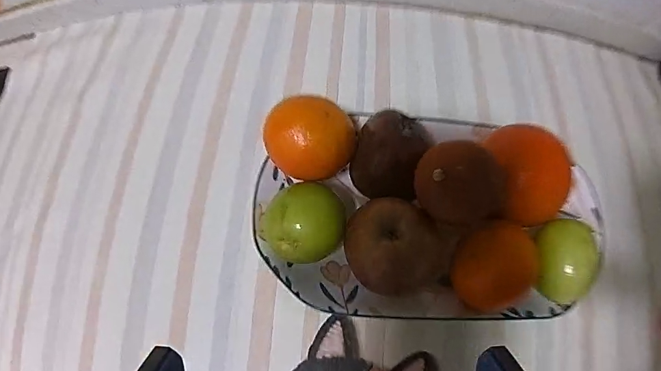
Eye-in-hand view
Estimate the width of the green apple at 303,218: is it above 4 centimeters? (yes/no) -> yes
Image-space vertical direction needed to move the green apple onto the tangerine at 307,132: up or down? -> up
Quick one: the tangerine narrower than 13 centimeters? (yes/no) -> yes
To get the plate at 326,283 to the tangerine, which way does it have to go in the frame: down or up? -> up
